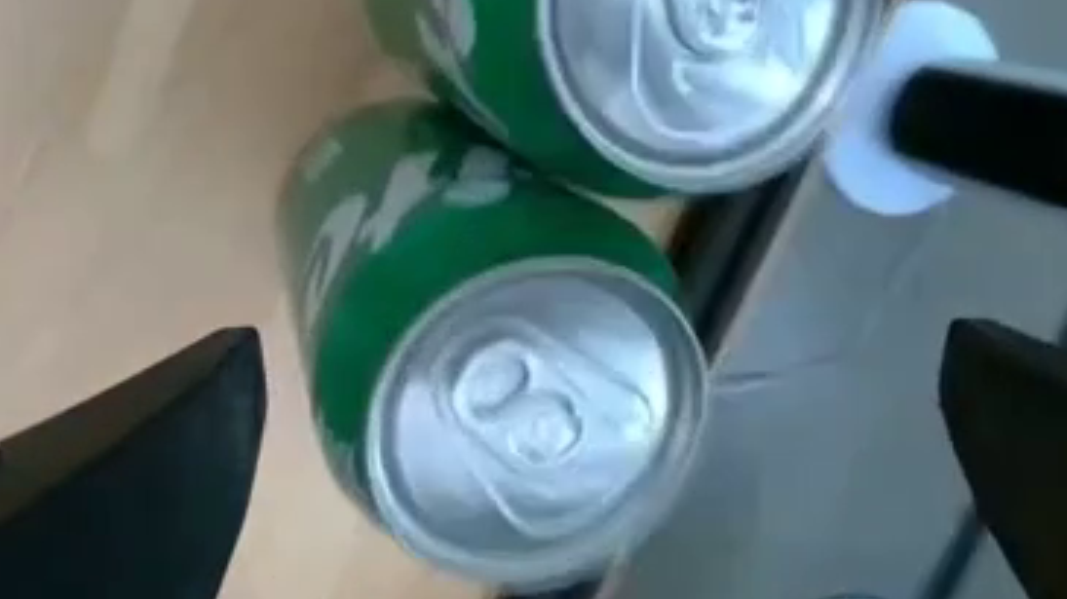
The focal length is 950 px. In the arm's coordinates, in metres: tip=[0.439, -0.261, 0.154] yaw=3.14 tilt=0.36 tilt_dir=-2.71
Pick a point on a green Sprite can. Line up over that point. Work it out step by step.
Green Sprite can: at (498, 346)
Where the gripper would land: (512, 308)
Gap right in the image ≈ -0.002 m
Gap up in the image ≈ -0.006 m
Image right, in the arm's axes = (cos(yaw), sin(yaw)) = (cos(3.14), sin(3.14)) = (-1.000, 0.002)
Image up, in the arm's axes = (-sin(yaw), cos(yaw)) = (-0.002, -1.000)
Move = gap right * image right + gap up * image up = -0.002 * (-1.000, 0.002) + (-0.006) * (-0.002, -1.000) = (0.002, 0.006) m
Goal = tip + move = (0.439, -0.261) + (0.002, 0.006) = (0.441, -0.255) m
Distance to move = sqrt(0.002^2 + 0.006^2) = 0.006 m
Lined up already (within 0.02 m)? 0.006 < 0.02, so yes
